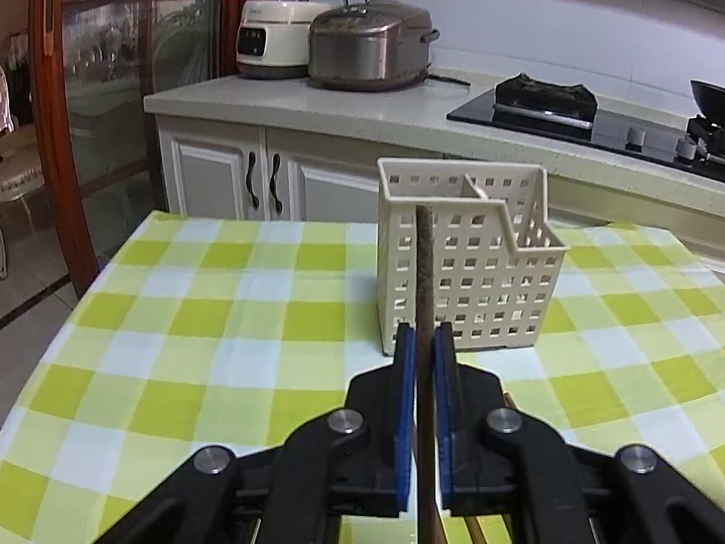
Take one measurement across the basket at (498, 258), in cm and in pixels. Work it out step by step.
Real span ≈ 16.2 cm
Opposite edges: (470, 349), (472, 162)
Span in the image = sqrt((472 - 470)^2 + (349 - 162)^2) = 187 px
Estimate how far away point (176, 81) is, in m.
1.163
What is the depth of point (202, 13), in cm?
117.4
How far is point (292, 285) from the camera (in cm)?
43.2
